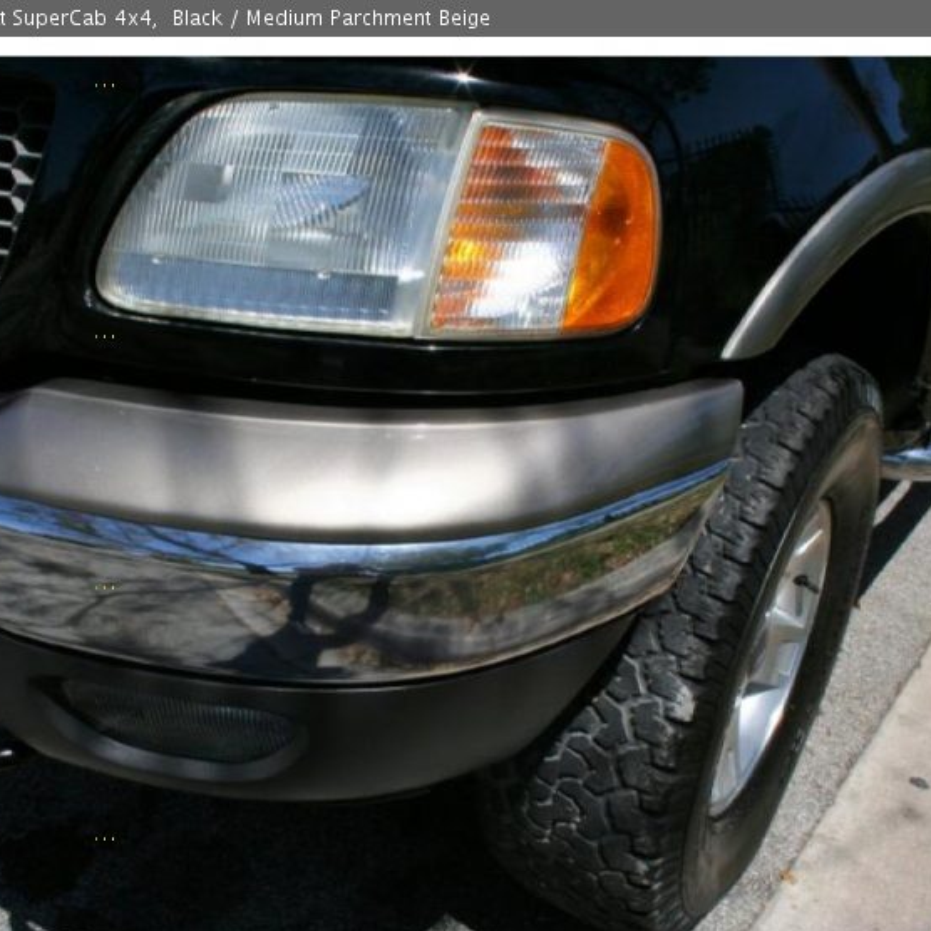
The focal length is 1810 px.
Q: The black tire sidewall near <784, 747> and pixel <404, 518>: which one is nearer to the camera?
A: pixel <404, 518>
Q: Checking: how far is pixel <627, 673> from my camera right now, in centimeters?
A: 183.9 cm
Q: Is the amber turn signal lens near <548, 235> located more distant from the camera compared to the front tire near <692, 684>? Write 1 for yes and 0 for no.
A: 0
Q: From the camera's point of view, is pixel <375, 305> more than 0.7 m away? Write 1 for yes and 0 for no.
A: 1
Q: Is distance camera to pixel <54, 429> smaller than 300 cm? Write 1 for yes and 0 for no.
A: 1
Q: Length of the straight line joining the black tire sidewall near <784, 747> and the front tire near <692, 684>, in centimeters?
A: 45.5 cm
